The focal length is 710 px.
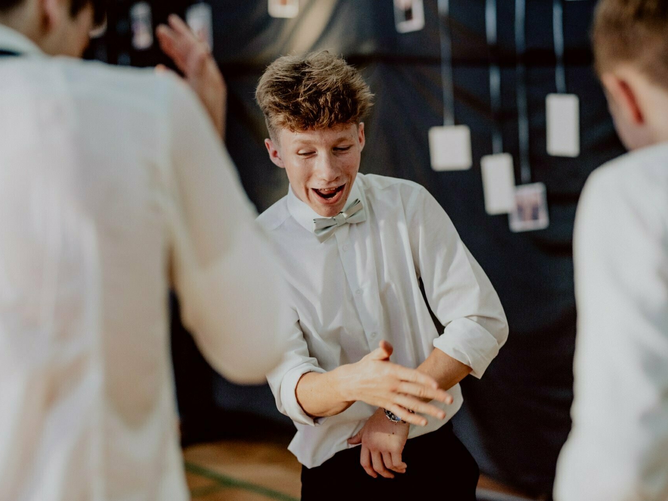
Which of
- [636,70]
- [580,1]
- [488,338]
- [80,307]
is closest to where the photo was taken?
[80,307]

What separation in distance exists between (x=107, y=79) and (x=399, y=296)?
1113mm

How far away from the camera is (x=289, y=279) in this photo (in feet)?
6.27

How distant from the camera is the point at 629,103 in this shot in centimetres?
108

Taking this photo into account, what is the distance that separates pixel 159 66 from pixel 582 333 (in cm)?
78

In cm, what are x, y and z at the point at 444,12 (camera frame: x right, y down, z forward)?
(54, -115, 343)

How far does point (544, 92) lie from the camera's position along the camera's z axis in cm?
335

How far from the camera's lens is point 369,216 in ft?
6.36

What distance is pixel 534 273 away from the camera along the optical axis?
135 inches

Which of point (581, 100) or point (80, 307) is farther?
point (581, 100)

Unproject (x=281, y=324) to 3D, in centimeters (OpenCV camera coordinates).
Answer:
(-8, 11, 103)

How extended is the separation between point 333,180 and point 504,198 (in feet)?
5.80

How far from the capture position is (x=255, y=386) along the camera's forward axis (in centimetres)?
442

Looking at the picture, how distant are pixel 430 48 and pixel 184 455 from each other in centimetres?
288

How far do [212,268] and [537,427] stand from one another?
282 centimetres

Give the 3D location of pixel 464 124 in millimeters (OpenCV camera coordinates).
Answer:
(641, -617, 3479)

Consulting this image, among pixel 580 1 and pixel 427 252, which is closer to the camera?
pixel 427 252

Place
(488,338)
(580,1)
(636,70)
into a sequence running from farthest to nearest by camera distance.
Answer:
1. (580,1)
2. (488,338)
3. (636,70)

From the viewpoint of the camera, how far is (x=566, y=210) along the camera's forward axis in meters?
3.38

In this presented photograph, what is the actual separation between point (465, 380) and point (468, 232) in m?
0.75

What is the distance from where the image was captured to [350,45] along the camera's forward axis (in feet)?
11.9

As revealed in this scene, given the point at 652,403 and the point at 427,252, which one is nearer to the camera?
the point at 652,403

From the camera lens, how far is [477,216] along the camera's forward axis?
137 inches
